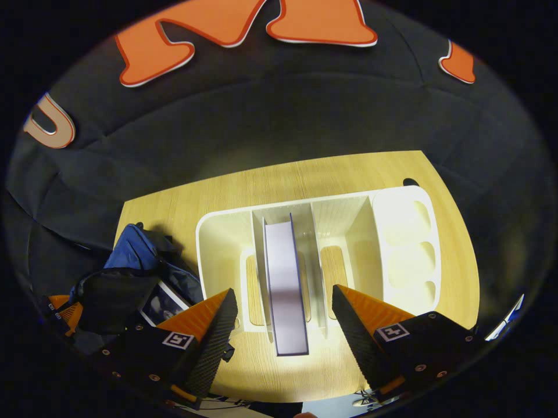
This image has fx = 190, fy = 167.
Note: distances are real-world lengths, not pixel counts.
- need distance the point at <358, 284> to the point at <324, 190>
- Approximately 0.250 m.
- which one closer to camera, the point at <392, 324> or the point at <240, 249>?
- That would be the point at <392, 324>.
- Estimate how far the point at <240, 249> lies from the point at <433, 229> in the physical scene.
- Close to 0.361 m.
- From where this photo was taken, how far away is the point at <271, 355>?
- 0.284 m, roughly.
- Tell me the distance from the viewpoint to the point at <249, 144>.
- About 0.375 m.
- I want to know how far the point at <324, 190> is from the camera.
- The point at <324, 190> sits about 0.433 m away.
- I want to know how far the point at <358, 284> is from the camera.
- I'd estimate 0.305 m.
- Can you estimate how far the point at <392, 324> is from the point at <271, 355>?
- Estimated: 0.372 m.
